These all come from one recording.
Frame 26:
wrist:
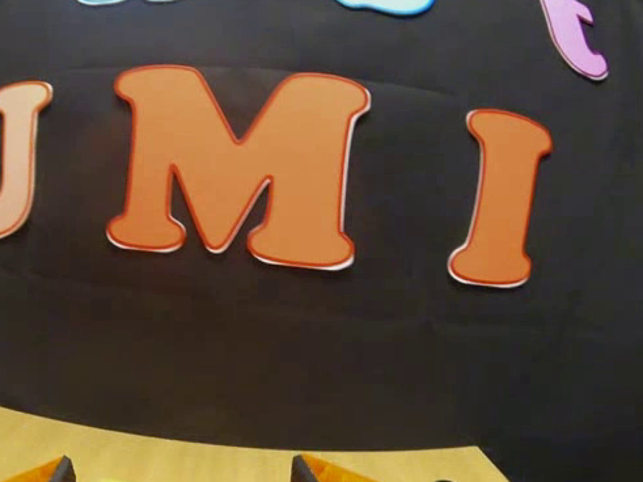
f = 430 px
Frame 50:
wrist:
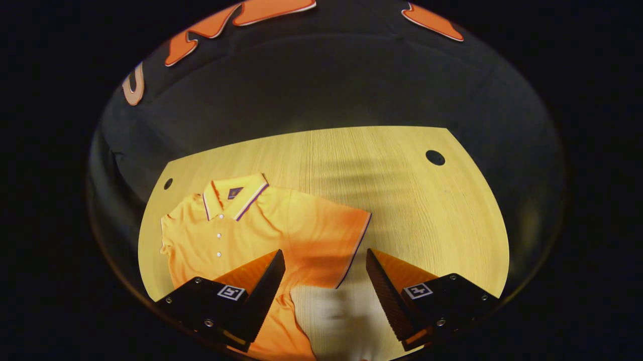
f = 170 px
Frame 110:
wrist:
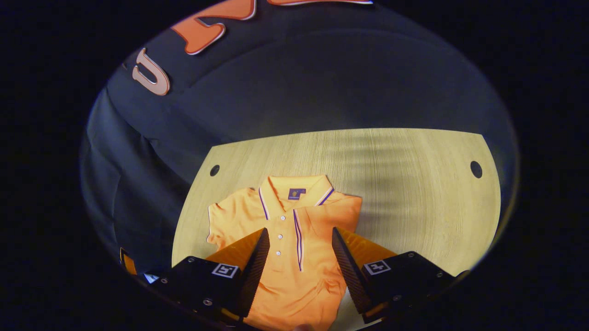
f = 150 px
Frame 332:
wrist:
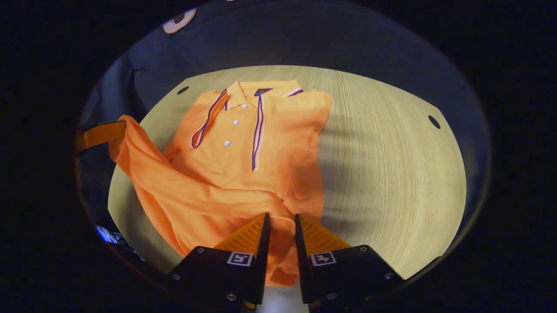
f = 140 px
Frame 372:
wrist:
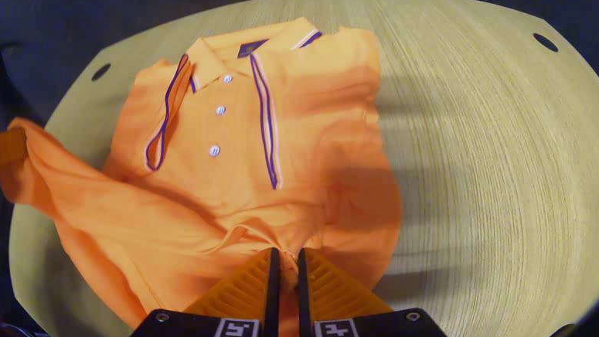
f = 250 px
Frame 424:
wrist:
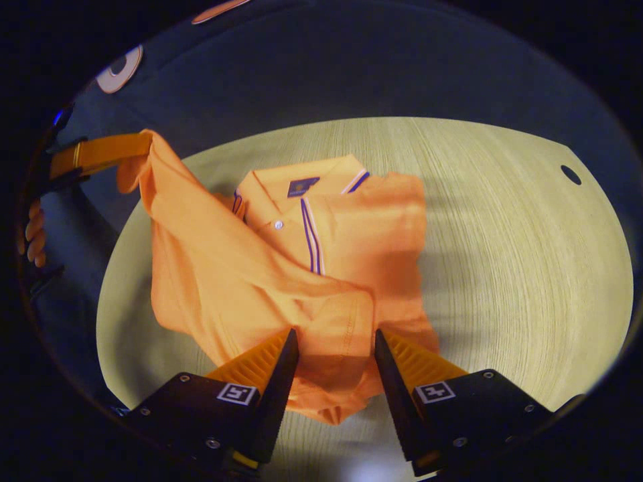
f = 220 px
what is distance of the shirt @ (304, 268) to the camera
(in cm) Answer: 18.4
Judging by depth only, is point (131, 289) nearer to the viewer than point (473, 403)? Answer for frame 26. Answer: yes
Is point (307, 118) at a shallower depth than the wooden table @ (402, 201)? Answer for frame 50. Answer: no
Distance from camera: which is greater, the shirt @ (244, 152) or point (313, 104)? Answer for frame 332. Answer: point (313, 104)
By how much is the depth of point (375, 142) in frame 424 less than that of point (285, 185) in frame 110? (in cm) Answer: 5.6
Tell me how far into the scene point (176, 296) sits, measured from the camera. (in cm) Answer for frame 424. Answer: 18.2
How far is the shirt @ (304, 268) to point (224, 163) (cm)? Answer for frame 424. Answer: 31.1
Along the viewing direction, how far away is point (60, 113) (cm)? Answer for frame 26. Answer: 51.0
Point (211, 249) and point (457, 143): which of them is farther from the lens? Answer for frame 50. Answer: point (457, 143)
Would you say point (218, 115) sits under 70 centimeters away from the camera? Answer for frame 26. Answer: yes
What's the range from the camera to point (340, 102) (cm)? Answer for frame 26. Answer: 55.8
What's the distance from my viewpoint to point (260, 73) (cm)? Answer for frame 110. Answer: 22.9
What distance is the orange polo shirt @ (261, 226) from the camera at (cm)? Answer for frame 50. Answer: 25.8
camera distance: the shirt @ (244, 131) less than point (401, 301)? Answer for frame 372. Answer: no
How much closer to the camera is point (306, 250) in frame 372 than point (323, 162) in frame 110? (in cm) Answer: 20.8
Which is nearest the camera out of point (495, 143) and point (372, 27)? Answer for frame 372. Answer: point (495, 143)
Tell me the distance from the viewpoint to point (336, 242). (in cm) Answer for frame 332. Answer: 8.2
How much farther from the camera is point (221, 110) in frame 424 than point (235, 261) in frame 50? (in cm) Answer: 10.4
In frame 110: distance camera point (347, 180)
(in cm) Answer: 29.6
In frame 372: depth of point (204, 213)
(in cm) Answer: 16.3
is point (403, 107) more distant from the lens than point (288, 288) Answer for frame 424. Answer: yes
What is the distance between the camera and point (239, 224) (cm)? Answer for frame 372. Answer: 14.9
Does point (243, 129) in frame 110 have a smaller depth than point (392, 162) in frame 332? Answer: no
